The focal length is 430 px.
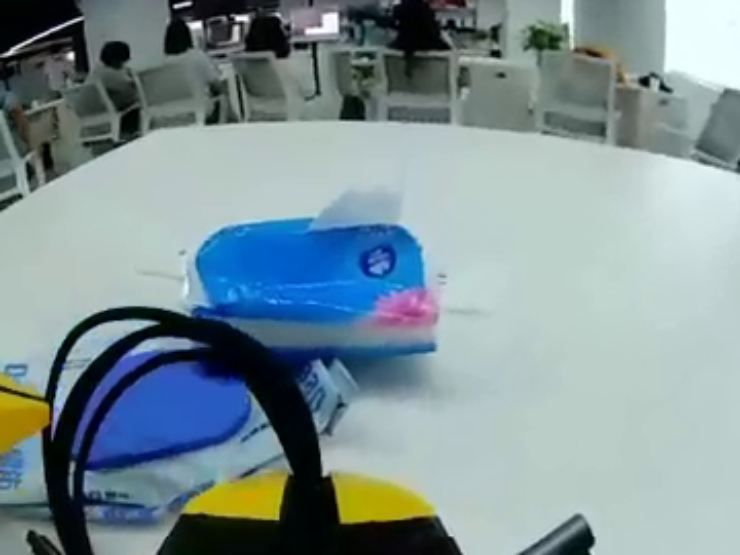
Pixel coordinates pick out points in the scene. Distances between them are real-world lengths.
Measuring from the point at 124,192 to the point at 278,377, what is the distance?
553 millimetres

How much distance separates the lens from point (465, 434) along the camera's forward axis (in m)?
0.217

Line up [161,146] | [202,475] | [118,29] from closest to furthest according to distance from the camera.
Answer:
[202,475] → [161,146] → [118,29]

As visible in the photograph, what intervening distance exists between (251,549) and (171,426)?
0.518 feet

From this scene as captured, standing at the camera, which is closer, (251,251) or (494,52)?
(251,251)

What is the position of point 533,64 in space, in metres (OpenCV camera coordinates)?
(1.187, -1.453, 2.635)

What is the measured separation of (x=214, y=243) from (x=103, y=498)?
0.520ft

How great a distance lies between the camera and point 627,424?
0.704 ft

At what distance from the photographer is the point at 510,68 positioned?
254.9cm

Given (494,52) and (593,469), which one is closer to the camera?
(593,469)

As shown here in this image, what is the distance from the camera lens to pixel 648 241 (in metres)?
0.413

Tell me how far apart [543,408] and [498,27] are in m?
6.006

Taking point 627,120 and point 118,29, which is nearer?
point 627,120

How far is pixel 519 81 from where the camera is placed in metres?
2.559

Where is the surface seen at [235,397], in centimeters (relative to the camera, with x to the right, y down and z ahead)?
(-7.0, 6.5, 21.9)

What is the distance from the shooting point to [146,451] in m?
0.185

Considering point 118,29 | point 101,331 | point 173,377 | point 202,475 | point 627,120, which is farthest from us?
point 118,29

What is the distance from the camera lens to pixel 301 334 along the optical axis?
22.2cm

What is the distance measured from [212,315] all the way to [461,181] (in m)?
0.405

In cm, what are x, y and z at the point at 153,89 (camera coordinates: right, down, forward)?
(-148.6, -136.0, 260.9)

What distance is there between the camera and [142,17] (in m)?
4.409

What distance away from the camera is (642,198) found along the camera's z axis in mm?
528

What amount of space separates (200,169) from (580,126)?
245.5 centimetres
